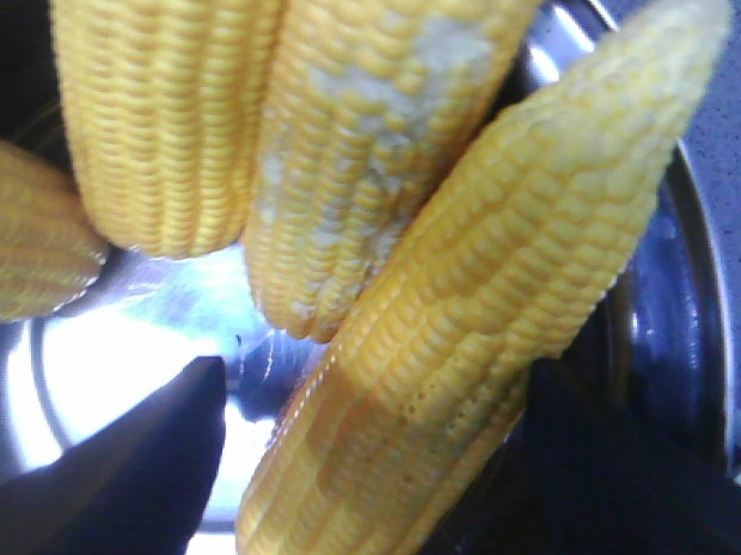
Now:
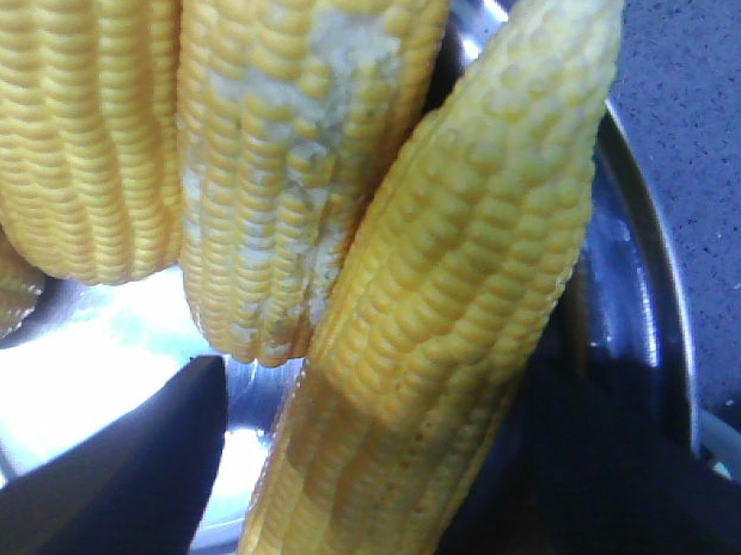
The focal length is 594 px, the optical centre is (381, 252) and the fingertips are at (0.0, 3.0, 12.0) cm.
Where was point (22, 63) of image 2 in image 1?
[142, 43]
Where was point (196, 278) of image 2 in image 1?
[262, 257]
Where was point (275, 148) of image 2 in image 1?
[362, 139]
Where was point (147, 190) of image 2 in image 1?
[222, 171]
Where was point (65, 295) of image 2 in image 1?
[125, 267]
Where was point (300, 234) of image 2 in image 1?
[371, 218]
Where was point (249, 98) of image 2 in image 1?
[346, 93]
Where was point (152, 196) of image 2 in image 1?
[225, 177]
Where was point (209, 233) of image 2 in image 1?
[284, 215]
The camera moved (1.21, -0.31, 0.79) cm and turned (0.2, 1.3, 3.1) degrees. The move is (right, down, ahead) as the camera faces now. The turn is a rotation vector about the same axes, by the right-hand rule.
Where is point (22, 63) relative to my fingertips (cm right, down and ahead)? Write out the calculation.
Match in image 1: (142, 43)
Lens distortion: small
With the camera's turn undone = (142, 43) rotated by (-0.2, -1.3, -3.1) degrees = (115, 57)
Disparity in x = 115 - 22 = 93 px
Pixels from centre = 115 - 381 = -266 px
Depth = (focal length * move right - pixels from centre * move ahead) / disparity = (594 * 1.21 - (-266) * 0.79) / 93 = (718.74 - (-210.14)) / 93 = 928.88 / 93 = 10.0 cm
Right of the camera = (x - centre x) * depth / focal length = (22 - 381) * 10.0 / 594 = -6.0 cm
Down from the camera = (y - centre y) * depth / focal length = (63 - 252) * 10.0 / 594 = -3.2 cm
From the fingertips = (right, down, depth) - fingertips = (-6.0, -3.2, 10.0) - (0.0, 3.0, 12.0) = (-6.0, -6.2, -2.0) cm
Would closing now pinch that exact spot? no
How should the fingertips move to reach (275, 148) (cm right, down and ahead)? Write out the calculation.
Match in image 1: (362, 139)
Lens distortion: small
With the camera's turn undone = (362, 139) rotated by (-0.2, -1.3, -3.1) degrees = (342, 143)
Disparity in x = 342 - 275 = 67 px
Pixels from centre = 342 - 381 = -39 px
Depth = (focal length * move right - pixels from centre * move ahead) / disparity = (594 * 1.21 - (-39) * 0.79) / 67 = (718.74 - (-30.81)) / 67 = 749.55 / 67 = 11.2 cm
Right of the camera = (x - centre x) * depth / focal length = (275 - 381) * 11.2 / 594 = -2.0 cm
Down from the camera = (y - centre y) * depth / focal length = (148 - 252) * 11.2 / 594 = -2.0 cm
From the fingertips = (right, down, depth) - fingertips = (-2.0, -2.0, 11.2) - (0.0, 3.0, 12.0) = (-2.0, -5.0, -0.8) cm
Would closing now pinch that exact spot? no
